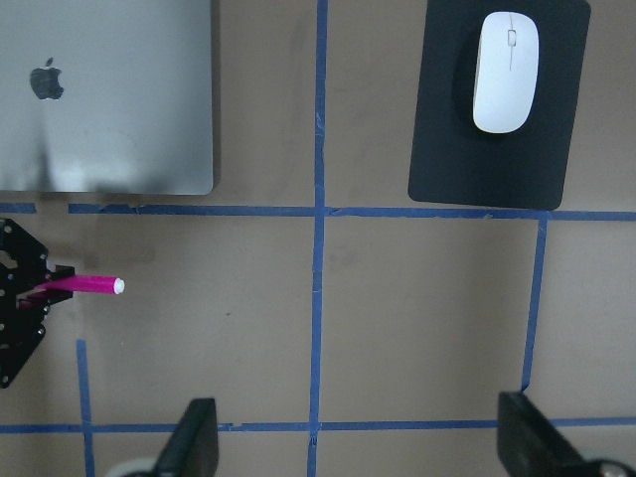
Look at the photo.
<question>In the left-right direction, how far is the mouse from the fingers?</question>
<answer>0.164 m to the right</answer>
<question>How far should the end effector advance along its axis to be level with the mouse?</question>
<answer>0.300 m</answer>
